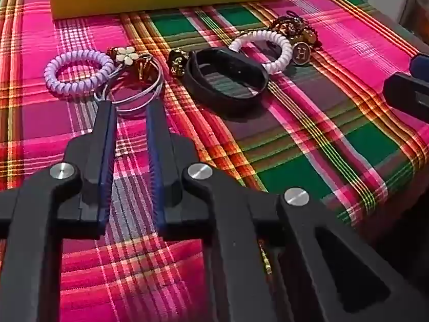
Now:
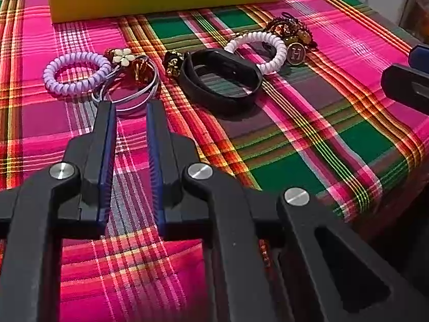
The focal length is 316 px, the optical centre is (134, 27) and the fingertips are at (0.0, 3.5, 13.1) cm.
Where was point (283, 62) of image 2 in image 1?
[288, 62]
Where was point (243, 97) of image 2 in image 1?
[249, 98]
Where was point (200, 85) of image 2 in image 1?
[206, 85]
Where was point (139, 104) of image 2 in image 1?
[143, 104]
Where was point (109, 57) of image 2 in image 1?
[112, 55]
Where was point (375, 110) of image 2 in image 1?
[380, 111]
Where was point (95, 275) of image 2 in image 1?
[101, 282]
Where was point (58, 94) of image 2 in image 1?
[59, 93]
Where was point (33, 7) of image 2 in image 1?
[33, 3]
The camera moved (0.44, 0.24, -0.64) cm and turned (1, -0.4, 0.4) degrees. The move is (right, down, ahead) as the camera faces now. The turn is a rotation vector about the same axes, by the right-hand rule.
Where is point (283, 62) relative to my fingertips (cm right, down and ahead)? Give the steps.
Same point in image 1: (288, 62)
Lens distortion: too large to triangulate
Depth ≈ 24.3 cm
Right of the camera ≈ 12.5 cm
Down from the camera ≈ 2.9 cm
From the fingertips = (right, down, depth) - fingertips = (12.5, 2.9, 24.3) - (0.0, 3.5, 13.1) = (12.5, -0.6, 11.2) cm
Between the fingers? no
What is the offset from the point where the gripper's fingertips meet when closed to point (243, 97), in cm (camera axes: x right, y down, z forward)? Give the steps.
Same point in image 1: (249, 98)
Lens distortion: too large to triangulate
Depth ≈ 20.4 cm
Right of the camera ≈ 7.5 cm
Down from the camera ≈ 4.8 cm
From the fingertips = (right, down, depth) - fingertips = (7.5, 4.8, 20.4) - (0.0, 3.5, 13.1) = (7.5, 1.3, 7.3) cm
Between the fingers? no
